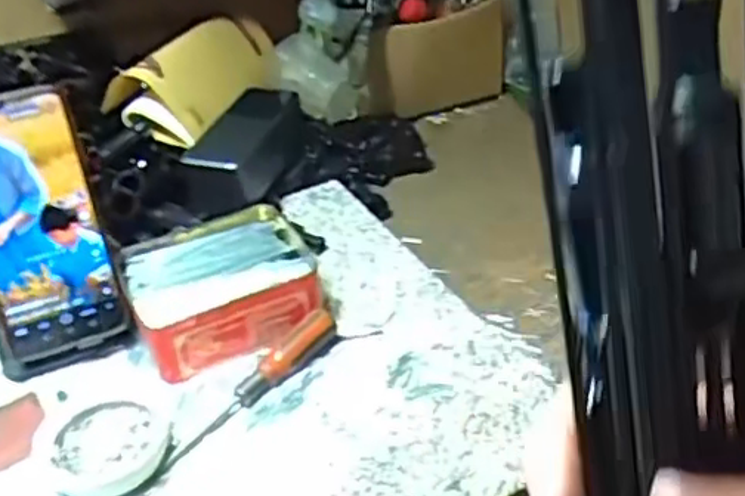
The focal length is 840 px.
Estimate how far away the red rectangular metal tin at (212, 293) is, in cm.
57.7
